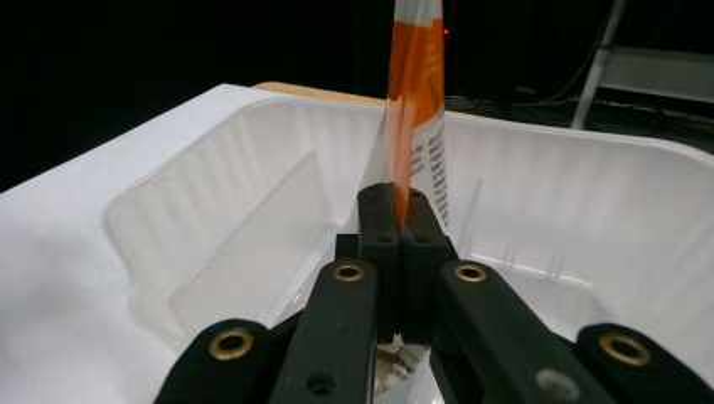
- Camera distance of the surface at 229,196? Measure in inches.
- ~8.7 in
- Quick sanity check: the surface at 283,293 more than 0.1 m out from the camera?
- Yes
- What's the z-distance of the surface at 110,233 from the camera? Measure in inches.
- ~7.0 in
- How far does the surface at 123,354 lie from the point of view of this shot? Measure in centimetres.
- ~21.0 cm
